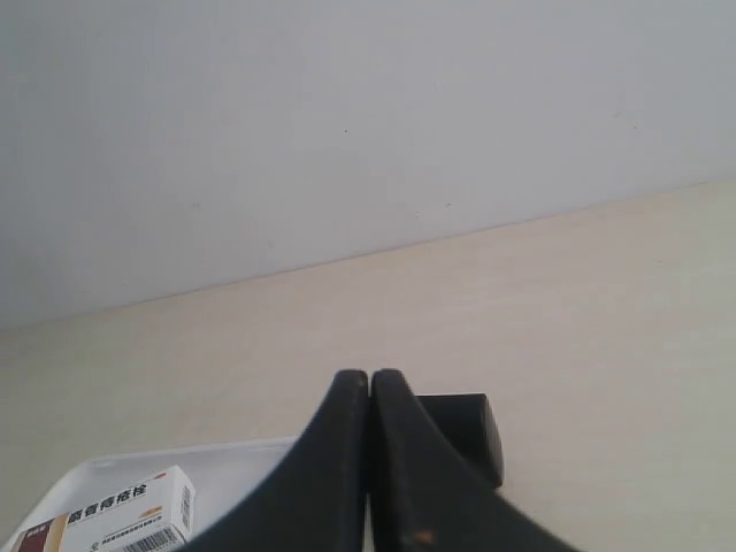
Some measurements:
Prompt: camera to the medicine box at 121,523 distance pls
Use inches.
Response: 15.1 in

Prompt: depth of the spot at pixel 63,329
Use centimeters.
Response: 82.5 cm

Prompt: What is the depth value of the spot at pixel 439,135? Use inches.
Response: 23.4 in

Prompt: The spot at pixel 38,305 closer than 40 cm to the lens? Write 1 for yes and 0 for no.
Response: 0

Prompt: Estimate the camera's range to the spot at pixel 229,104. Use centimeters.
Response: 61.4 cm

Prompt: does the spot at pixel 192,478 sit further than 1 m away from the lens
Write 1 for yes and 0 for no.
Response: 0

